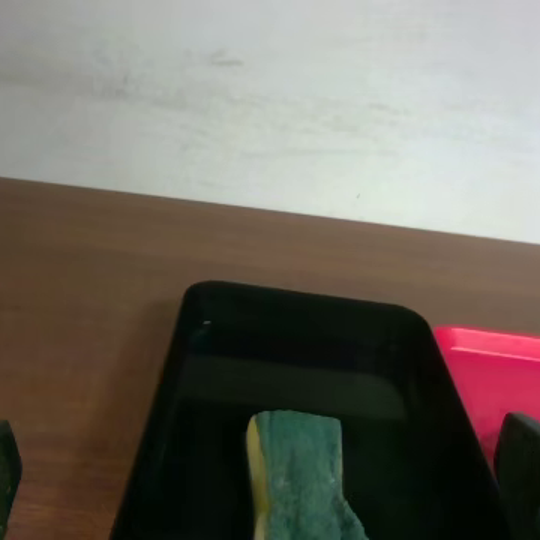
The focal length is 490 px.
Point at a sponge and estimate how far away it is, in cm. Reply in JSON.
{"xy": [294, 440], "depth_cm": 27.1}
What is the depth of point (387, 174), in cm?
60.5
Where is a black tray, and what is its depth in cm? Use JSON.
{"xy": [275, 350], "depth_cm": 38.1}
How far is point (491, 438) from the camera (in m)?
0.33
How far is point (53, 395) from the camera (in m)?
0.32
